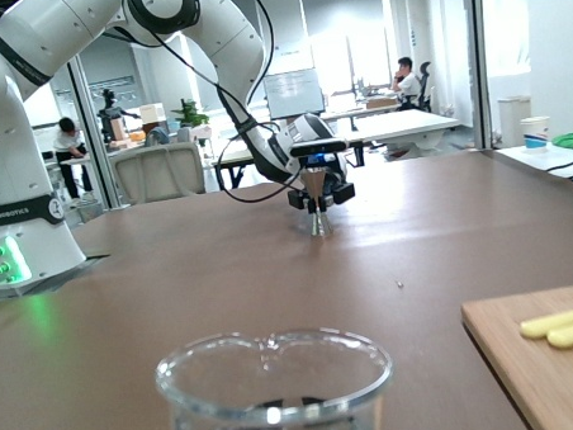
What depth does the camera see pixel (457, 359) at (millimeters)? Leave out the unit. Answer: 414
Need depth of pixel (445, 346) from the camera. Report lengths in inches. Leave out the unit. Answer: 17.3
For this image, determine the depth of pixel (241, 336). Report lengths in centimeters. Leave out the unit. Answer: 54.5
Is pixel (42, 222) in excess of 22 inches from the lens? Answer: yes
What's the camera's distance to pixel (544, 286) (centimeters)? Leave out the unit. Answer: 51.4
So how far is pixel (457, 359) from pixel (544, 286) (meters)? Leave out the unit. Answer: 0.175
